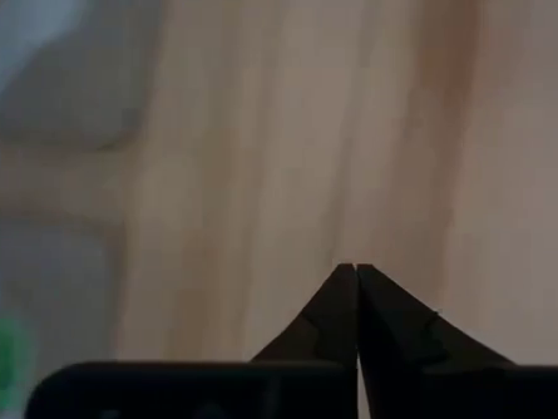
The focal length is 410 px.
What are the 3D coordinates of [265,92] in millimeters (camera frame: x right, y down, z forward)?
(-6, -53, 188)

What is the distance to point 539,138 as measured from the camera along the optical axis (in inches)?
6.63

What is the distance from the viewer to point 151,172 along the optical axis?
195 millimetres

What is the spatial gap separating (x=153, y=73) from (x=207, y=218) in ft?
0.24

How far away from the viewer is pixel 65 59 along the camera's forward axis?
0.649 feet

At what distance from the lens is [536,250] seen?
167mm

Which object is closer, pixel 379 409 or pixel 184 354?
pixel 379 409

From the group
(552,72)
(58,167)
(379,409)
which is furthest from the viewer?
(58,167)

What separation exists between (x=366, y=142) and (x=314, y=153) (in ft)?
0.08

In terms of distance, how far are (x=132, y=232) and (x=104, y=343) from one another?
2.00 inches

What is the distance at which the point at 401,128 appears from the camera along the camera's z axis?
178 millimetres

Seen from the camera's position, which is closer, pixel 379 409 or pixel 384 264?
pixel 379 409

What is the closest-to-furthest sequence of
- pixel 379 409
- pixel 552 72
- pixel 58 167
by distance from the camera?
pixel 379 409 < pixel 552 72 < pixel 58 167

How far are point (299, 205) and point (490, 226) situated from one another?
86 mm

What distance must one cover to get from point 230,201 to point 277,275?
40 mm

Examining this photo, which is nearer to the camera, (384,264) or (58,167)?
(384,264)

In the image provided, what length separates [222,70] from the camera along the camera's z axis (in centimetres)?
19.2

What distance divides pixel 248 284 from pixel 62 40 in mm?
142

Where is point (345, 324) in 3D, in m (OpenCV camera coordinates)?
(0.012, 0.020, 0.070)

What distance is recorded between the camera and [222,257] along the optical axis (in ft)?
0.62

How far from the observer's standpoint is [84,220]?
0.20 metres

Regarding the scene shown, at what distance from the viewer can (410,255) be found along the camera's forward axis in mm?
175

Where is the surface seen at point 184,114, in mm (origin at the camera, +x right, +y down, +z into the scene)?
(-43, -44, 193)
